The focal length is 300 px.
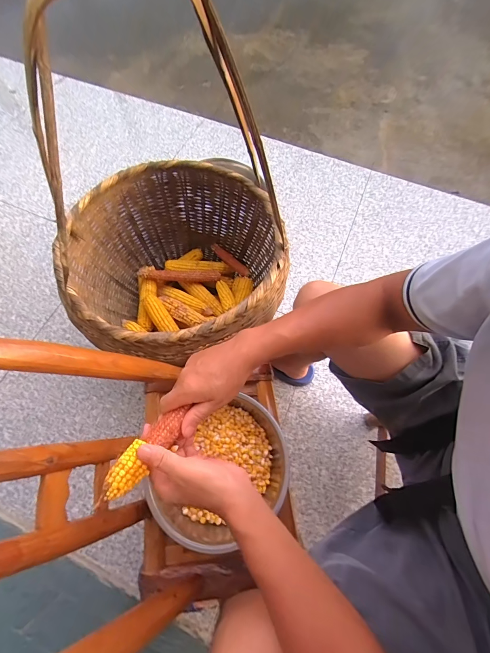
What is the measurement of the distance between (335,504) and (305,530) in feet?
0.321

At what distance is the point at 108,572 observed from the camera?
0.734 m

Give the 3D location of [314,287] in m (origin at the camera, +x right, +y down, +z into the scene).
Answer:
(0.115, -0.068, 0.508)

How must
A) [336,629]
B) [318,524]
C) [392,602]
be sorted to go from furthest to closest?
[318,524]
[392,602]
[336,629]

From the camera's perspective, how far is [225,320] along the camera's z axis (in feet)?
1.891

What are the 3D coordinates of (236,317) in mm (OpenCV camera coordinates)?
(-17, -20, 585)

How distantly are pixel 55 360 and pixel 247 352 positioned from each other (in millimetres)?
232

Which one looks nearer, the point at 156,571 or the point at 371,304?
the point at 371,304

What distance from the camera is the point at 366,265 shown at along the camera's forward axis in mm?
1085

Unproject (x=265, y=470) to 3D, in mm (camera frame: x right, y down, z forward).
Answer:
(34, 245, 535)

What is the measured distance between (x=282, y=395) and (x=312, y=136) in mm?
1349

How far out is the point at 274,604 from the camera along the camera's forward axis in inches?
12.25

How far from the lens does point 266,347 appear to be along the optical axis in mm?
397

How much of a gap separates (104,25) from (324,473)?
6.213 feet

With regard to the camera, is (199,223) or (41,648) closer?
(41,648)

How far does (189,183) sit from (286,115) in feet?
3.352

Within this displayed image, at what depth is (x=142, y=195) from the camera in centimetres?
83.4

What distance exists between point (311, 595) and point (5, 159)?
172.3 cm

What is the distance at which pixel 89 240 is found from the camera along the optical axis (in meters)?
0.789

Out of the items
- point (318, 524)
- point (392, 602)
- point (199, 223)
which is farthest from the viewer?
point (199, 223)

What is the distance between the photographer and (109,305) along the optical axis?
86.7 centimetres

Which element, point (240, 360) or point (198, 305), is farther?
point (198, 305)

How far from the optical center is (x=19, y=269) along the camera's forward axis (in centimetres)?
103.1
